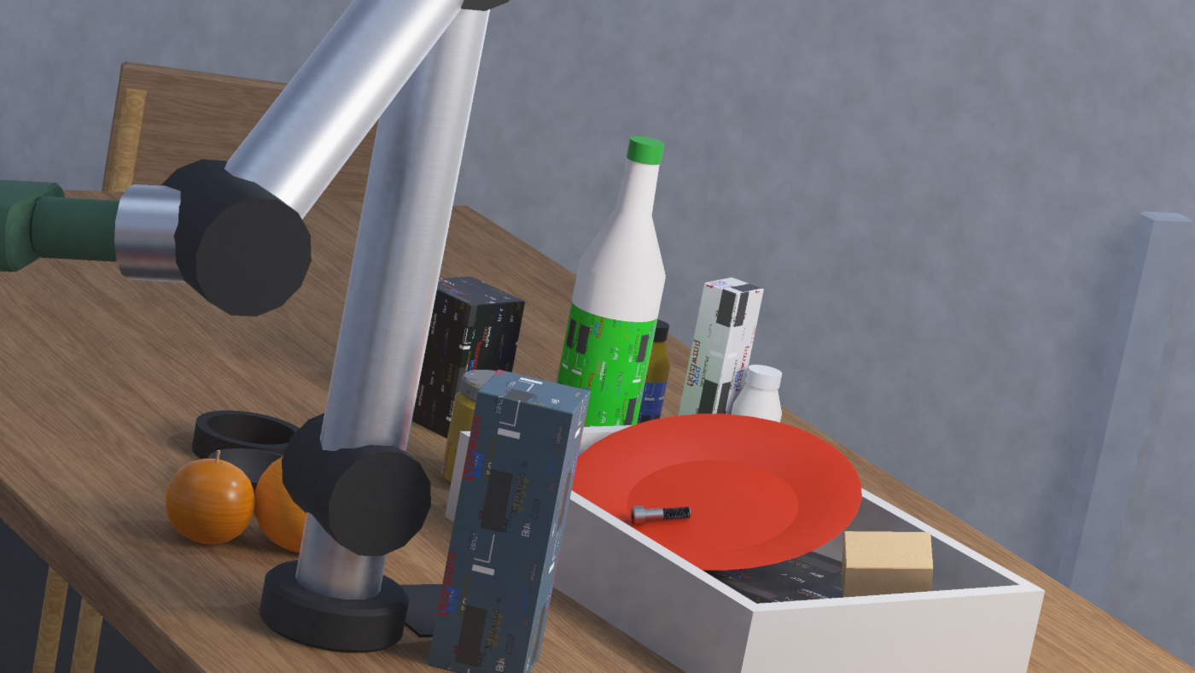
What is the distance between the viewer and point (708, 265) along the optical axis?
6.516 metres

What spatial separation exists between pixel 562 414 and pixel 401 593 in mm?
211

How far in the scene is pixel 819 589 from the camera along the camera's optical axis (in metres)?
3.261

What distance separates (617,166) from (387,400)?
360.6 cm

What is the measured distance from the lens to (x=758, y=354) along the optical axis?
255.36 inches

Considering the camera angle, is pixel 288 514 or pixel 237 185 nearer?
pixel 237 185

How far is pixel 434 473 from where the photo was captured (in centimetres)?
348.9

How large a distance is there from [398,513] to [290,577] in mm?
106

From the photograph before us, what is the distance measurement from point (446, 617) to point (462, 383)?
1.483 feet

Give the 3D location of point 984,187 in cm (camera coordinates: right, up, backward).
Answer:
(59.2, 22.8, -622.6)

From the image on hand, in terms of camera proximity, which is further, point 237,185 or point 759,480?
point 759,480

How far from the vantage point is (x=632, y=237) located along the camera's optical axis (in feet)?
11.471

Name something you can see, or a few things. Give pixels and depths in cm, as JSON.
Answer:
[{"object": "bolt", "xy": [657, 514], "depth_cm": 330.9}, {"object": "box", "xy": [886, 563], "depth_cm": 319.5}]

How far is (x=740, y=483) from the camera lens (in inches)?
132.58

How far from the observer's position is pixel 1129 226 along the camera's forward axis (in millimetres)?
6100

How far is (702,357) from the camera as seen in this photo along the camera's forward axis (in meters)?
3.555

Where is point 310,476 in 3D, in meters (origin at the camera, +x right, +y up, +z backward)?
(-0.213, -0.104, -3.023)

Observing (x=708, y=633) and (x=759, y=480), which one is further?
(x=759, y=480)
